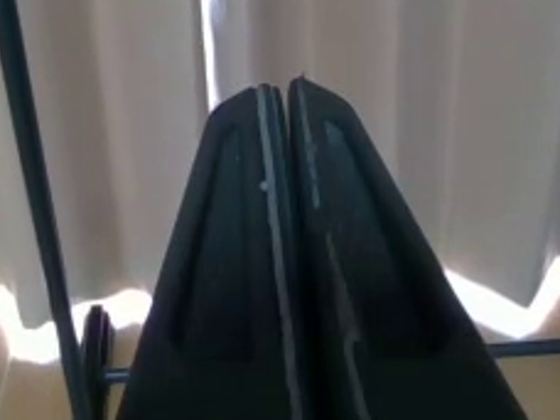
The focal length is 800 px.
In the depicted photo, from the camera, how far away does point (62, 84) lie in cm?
93.0

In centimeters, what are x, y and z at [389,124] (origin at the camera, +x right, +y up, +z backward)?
(12.9, 10.3, -95.1)

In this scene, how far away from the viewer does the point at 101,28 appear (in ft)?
2.987

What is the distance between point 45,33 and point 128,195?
9.81 inches

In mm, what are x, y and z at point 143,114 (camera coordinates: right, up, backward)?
(-164, 117, -957)

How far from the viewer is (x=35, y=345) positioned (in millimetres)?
1115

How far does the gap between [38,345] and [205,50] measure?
0.503 m

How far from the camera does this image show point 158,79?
3.016 feet

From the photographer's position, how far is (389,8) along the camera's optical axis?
0.863m

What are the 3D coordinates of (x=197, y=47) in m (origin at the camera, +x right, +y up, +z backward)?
(-0.091, 0.181, -0.879)

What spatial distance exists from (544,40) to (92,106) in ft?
1.747

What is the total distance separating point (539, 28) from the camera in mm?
901

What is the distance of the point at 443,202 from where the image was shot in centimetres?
107.8

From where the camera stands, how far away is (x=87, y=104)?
96.1 cm

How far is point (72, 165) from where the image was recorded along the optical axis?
99.6 cm
